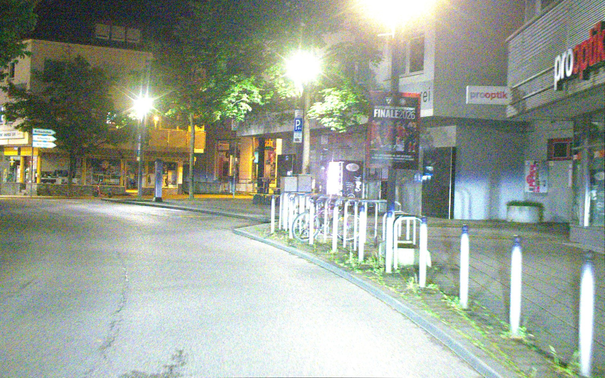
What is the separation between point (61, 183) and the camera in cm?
6890

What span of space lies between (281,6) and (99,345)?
83.2ft

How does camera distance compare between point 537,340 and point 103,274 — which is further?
point 103,274

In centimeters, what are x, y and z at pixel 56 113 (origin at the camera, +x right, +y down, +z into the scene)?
(-1424, -416, 6302)

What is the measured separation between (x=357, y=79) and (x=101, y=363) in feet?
85.7

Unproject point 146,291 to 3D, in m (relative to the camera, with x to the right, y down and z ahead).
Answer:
(-2.01, 1.38, 14.06)

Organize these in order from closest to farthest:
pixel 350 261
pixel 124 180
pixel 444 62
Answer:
pixel 350 261 → pixel 444 62 → pixel 124 180

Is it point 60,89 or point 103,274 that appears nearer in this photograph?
point 103,274

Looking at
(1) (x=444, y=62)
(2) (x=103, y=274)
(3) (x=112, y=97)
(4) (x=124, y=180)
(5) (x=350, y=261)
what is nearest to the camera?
(2) (x=103, y=274)

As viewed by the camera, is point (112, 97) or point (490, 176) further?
point (112, 97)

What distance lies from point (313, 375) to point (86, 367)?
1.83 meters

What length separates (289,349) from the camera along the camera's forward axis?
980 cm

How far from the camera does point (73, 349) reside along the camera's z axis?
957cm

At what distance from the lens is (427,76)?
35.0 m

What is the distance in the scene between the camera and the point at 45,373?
8.40 m

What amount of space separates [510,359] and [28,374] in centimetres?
379

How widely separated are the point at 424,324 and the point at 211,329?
2.17 metres

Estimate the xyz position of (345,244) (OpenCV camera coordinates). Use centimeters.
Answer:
(92, 120, 2179)

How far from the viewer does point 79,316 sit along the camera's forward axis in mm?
11627

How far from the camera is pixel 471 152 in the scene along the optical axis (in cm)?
3468

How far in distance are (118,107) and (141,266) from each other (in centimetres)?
4709

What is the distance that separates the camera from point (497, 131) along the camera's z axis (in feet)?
115

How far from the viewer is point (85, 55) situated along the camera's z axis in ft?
225
